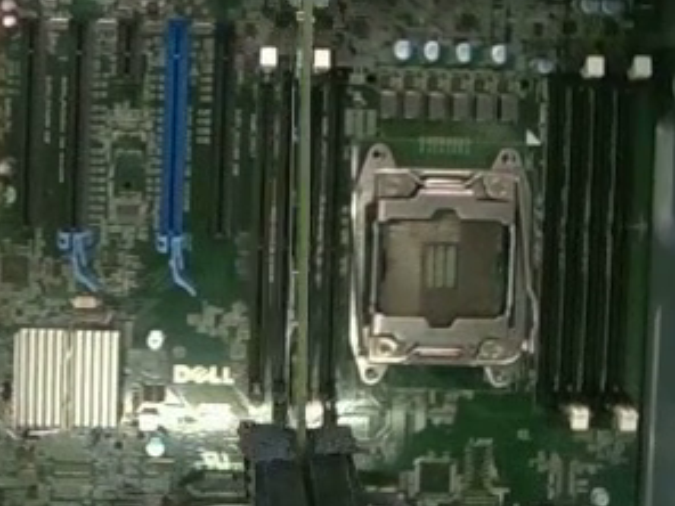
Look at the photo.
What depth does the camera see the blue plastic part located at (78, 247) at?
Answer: 370 mm
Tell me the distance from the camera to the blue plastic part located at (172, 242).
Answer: 371 mm
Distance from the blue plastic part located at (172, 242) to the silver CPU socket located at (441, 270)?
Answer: 116 mm
